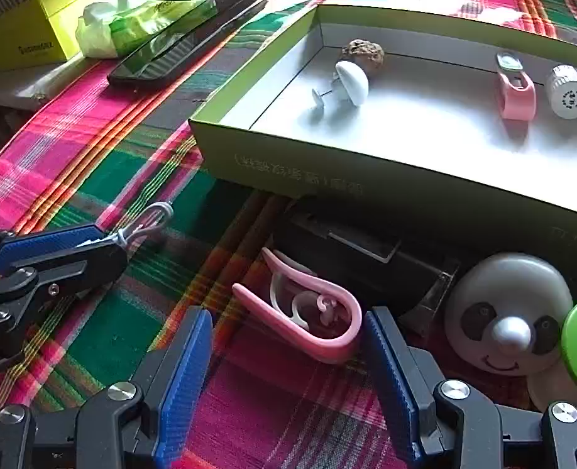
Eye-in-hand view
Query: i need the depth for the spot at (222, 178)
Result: about 18.5cm
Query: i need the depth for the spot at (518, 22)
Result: about 25.8cm
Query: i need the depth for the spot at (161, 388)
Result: about 8.0cm
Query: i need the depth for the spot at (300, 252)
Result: about 13.6cm
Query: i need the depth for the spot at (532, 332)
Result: about 9.9cm
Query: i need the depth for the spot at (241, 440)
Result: about 11.6cm
